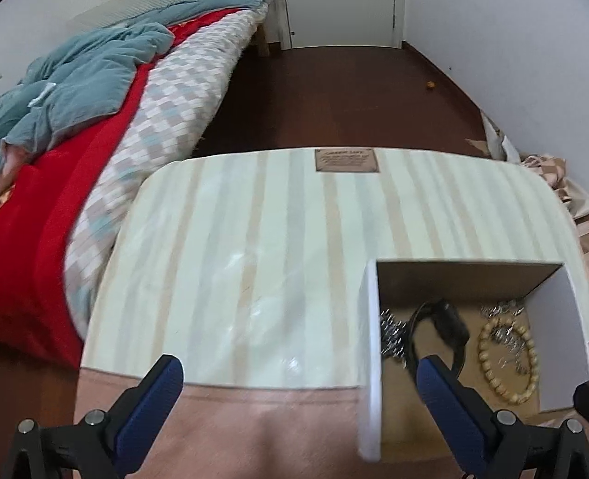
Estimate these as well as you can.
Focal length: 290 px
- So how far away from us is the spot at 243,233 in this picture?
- 28.5 cm
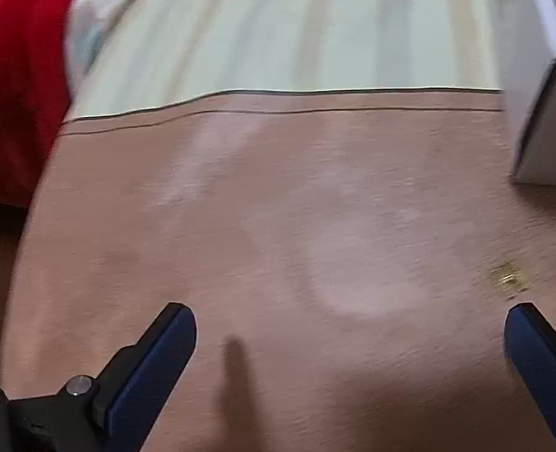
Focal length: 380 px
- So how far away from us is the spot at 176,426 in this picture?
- 14.0 cm
